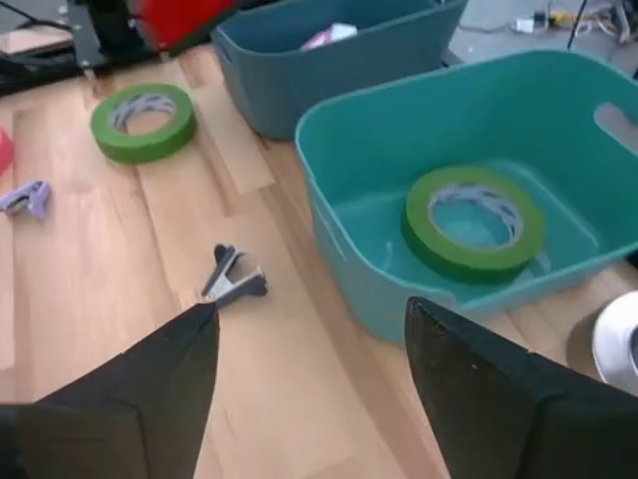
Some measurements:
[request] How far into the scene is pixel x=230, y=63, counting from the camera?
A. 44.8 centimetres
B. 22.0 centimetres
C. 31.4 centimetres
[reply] A
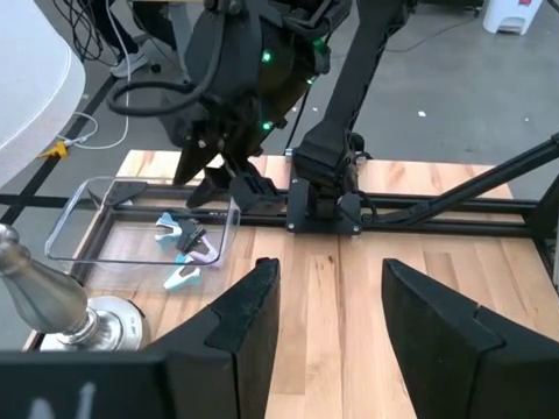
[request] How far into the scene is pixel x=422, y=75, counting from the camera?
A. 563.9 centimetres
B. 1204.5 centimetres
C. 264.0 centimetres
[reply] C
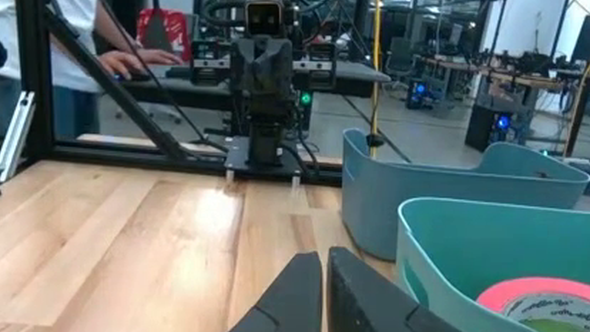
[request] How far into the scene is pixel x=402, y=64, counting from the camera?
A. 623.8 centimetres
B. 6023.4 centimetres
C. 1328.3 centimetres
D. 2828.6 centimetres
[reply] A
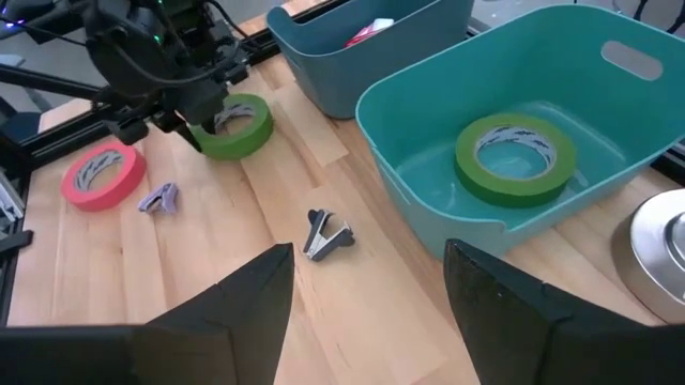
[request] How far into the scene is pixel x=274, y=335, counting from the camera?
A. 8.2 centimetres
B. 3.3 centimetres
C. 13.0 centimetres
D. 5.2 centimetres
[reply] A
